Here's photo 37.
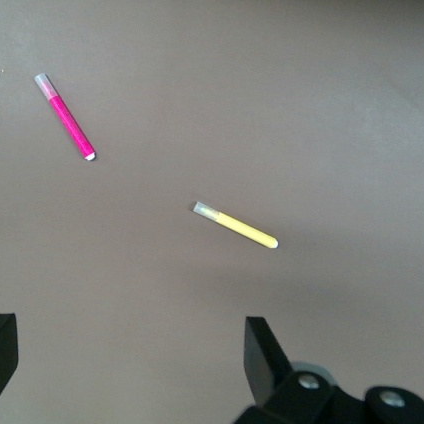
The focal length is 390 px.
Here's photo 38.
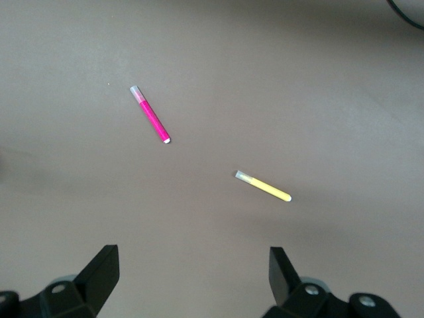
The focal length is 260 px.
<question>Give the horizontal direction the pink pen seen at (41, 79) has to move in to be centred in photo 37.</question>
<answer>Right.</answer>
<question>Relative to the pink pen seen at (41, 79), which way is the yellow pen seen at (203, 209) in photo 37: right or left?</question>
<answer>Right.</answer>
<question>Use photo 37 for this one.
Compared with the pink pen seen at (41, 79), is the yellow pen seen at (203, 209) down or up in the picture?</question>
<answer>Down.</answer>
